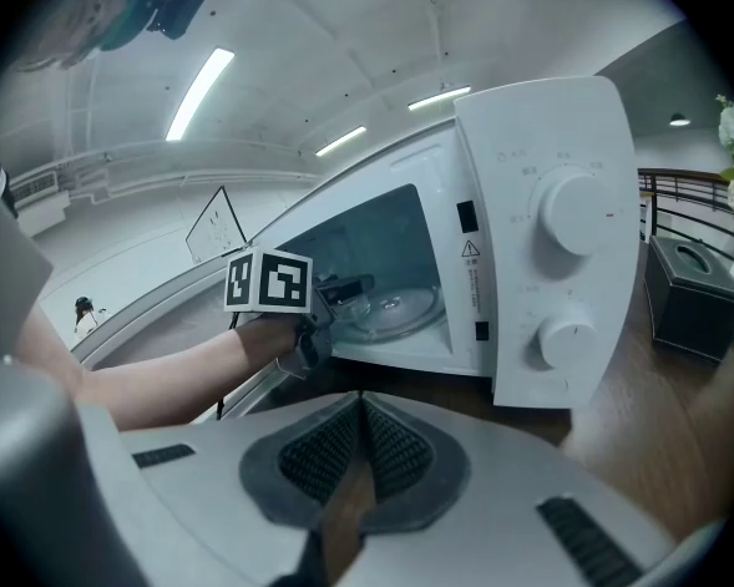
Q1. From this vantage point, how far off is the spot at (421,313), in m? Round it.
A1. Roughly 0.30 m.

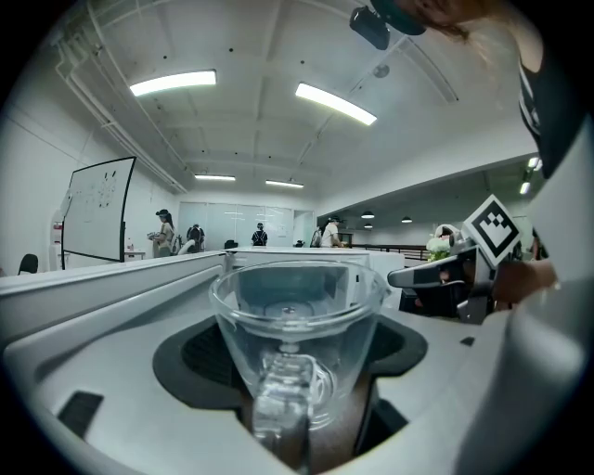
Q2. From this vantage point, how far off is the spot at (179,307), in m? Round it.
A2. Roughly 0.13 m.

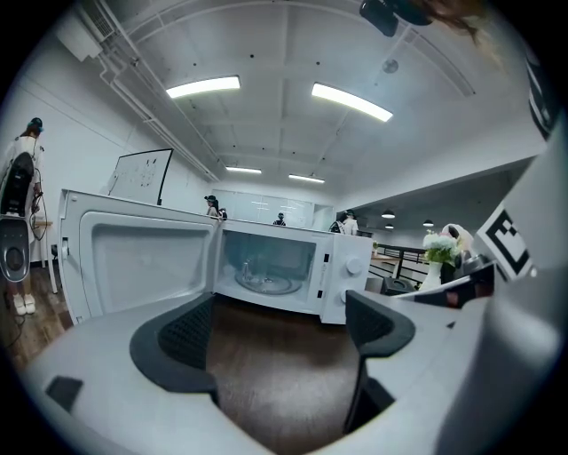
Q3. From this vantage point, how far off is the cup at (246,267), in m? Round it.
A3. Roughly 0.43 m.

